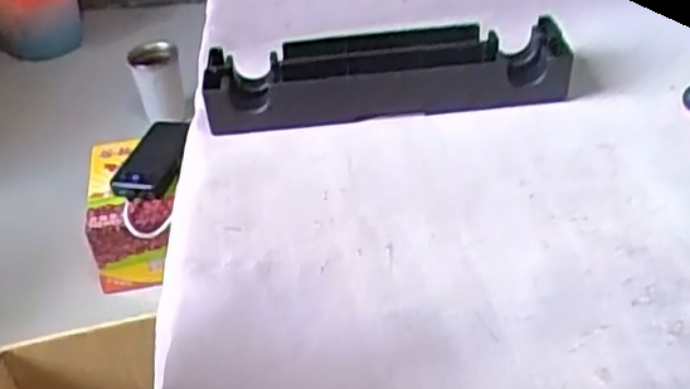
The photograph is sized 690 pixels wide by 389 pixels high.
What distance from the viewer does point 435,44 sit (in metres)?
0.440

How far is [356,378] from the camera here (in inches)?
11.30

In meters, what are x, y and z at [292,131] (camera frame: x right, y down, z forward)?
(-0.029, -0.035, 0.426)

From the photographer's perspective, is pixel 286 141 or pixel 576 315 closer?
pixel 576 315

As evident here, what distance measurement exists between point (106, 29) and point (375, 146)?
161.9cm

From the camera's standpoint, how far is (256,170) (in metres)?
0.400

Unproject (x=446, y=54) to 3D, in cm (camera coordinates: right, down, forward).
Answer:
(5.6, -7.7, 43.1)

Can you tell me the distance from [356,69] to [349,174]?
6.8 cm

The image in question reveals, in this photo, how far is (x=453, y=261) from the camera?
337 millimetres

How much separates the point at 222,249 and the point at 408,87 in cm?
14.8

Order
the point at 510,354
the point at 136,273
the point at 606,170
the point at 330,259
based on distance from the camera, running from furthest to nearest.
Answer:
the point at 136,273
the point at 606,170
the point at 330,259
the point at 510,354

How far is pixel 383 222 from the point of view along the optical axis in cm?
36.5

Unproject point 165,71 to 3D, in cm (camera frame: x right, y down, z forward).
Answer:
(-34.0, -23.4, 147.2)

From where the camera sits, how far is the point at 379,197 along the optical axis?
1.248 feet

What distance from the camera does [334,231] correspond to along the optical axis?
0.358m

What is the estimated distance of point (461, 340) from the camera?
0.990 ft

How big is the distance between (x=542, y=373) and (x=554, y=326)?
0.076ft

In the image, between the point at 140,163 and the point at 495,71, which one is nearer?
the point at 495,71

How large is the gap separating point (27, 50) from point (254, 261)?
1770 millimetres

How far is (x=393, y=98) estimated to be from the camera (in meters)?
0.433

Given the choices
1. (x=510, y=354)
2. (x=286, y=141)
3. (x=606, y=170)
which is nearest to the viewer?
(x=510, y=354)

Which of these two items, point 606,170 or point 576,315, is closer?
point 576,315

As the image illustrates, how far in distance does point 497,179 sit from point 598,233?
2.27 inches
